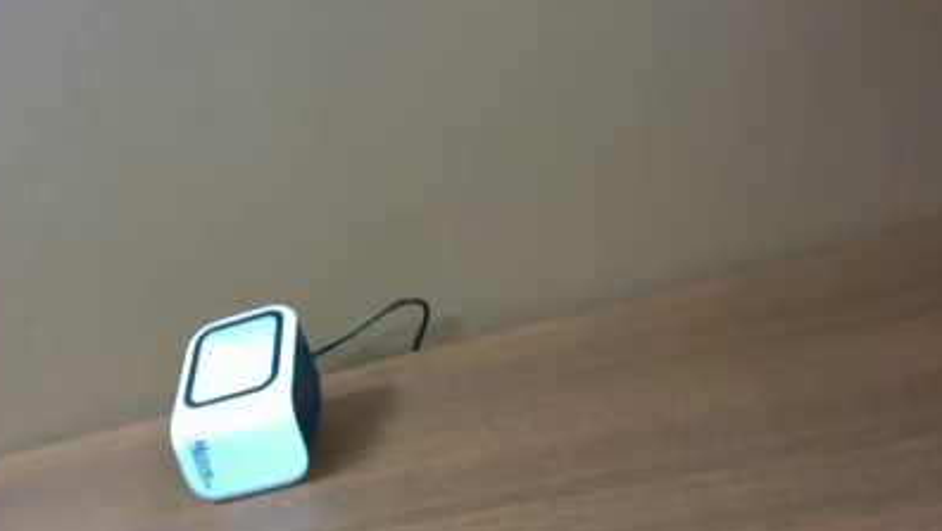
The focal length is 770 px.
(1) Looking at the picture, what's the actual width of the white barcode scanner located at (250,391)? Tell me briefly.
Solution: Around 105 millimeters across.
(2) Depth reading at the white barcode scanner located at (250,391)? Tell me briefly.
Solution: 512 millimeters, roughly.
